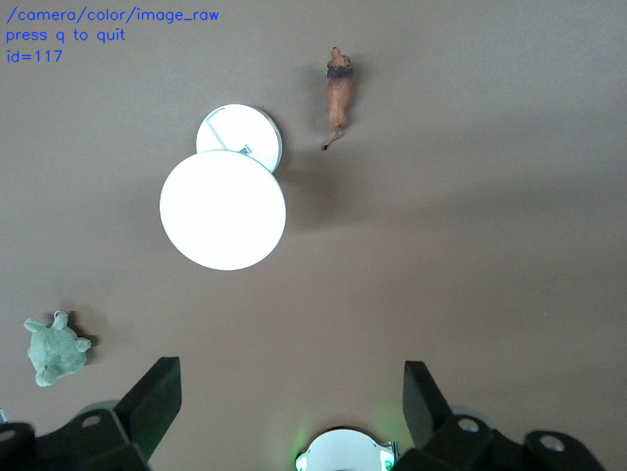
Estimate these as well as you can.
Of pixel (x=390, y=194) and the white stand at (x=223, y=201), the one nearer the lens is the white stand at (x=223, y=201).
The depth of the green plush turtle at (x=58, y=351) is 25.3 in.
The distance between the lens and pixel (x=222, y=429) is 28.8 in.
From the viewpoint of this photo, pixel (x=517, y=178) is 22.2 in away.
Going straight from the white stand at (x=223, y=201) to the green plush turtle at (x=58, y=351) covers 20.1 in.
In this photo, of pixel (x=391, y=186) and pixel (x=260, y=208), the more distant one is pixel (x=391, y=186).
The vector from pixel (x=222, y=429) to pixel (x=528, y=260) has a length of 24.9 in.
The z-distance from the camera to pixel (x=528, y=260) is 23.7 in.
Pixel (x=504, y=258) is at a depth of 23.7 in.
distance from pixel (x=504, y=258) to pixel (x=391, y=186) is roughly 8.5 in
